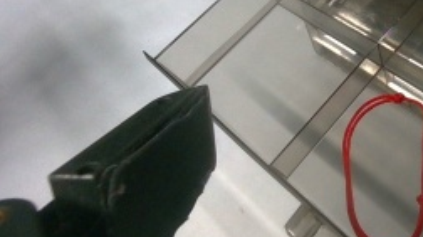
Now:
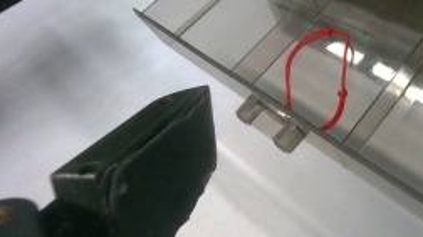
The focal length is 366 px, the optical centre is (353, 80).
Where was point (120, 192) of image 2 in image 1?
on the gripper
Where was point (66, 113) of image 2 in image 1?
[65, 136]
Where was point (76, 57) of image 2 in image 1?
[75, 64]
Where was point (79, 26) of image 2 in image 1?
[79, 23]
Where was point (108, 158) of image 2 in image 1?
on the gripper
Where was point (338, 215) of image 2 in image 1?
out of view
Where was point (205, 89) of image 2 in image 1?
on the gripper
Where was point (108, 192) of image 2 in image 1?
on the gripper
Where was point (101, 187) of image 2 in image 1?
on the gripper
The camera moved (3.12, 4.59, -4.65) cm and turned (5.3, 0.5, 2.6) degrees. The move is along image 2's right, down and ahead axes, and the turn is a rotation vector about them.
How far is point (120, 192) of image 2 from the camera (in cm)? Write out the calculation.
Match in image 1: it moves with the camera, so can't triangulate
Estimated depth ≈ 5.7 cm
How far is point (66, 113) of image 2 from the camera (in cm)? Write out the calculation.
Match in image 1: (65, 136)
Lens distortion: small
Without the rotation = (65, 136) rotated by (-5.3, -0.5, -2.6) degrees = (57, 185)
Parallax in y = 185 - 113 = 72 px
Pixels from centre = 185 - 80 = 105 px
Depth = (focal length × move down - pixels from centre × move ahead) / parallax = (366 × 4.59 - 105 × (-4.65)) / 72 = (1679.94 - (-488.25)) / 72 = 2168.19 / 72 = 30.1 cm
